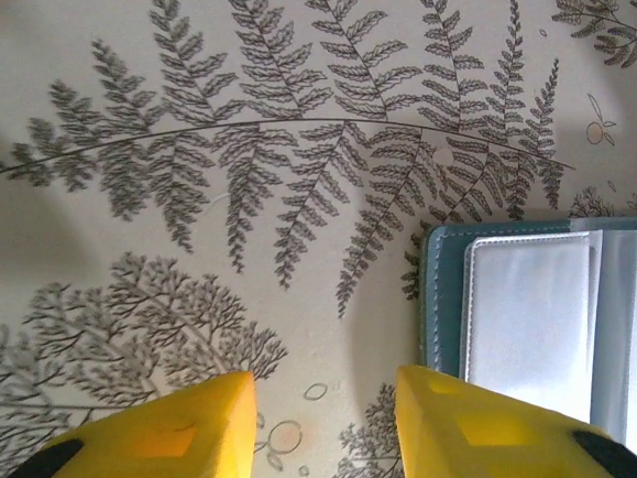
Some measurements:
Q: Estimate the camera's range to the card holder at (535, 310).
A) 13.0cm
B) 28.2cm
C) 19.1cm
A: A
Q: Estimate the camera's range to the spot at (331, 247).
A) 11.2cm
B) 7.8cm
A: A
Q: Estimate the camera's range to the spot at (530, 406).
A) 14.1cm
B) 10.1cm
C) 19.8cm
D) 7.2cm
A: D
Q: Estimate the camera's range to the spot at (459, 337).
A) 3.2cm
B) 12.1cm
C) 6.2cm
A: B
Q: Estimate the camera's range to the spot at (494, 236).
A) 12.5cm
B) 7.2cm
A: A
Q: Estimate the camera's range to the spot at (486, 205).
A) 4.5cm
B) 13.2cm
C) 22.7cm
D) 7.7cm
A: B
